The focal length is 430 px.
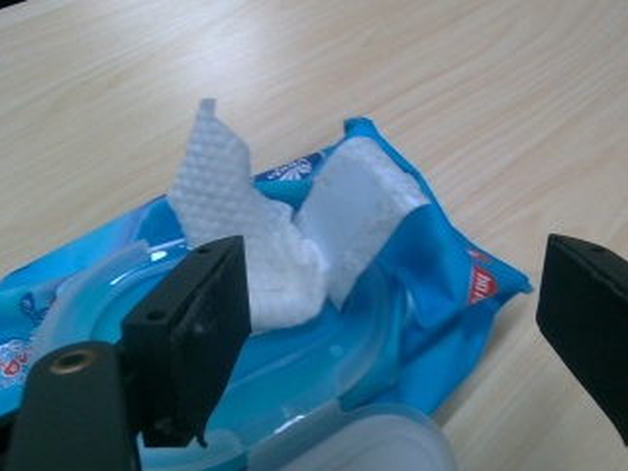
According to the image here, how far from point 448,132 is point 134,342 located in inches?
8.78

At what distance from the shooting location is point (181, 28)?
11.68 inches

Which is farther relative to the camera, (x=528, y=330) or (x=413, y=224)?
(x=528, y=330)

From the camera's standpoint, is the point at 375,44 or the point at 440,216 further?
the point at 375,44

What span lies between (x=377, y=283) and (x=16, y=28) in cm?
31.0

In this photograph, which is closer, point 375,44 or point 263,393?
point 263,393

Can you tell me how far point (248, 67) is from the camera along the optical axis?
10.91 inches

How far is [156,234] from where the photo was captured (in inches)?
6.61

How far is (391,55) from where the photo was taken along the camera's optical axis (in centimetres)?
28.0

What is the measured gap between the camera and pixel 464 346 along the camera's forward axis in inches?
5.79

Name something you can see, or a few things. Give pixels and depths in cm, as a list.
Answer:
- dimpled white wipe (250,226): 12.9 cm
- crinkly blue pack (426,265): 13.8 cm

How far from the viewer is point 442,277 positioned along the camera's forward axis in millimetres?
134

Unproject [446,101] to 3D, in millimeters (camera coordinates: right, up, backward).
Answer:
(83, 84, -259)

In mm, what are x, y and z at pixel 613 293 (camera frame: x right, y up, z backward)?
(52, -10, -69)

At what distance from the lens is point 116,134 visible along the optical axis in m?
0.252

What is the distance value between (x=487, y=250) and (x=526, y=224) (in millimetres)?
28

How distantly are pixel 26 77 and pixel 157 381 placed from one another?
0.284m

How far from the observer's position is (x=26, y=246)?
217mm
